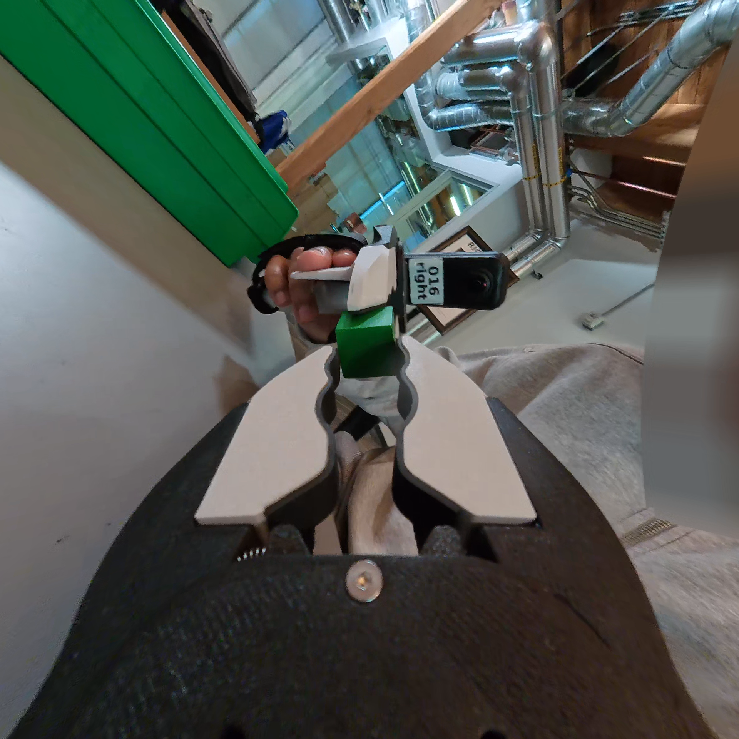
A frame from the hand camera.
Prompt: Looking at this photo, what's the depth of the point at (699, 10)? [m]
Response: Approximately 1.405 m.

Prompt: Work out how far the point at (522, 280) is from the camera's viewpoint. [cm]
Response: Approximately 314.1 cm.

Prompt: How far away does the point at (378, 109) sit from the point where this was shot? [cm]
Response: Approximately 243.1 cm.

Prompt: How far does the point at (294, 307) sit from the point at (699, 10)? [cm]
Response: Approximately 250.8 cm.

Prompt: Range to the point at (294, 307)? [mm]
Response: Approximately 226 mm.

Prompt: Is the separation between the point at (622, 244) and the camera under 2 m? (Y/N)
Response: N.

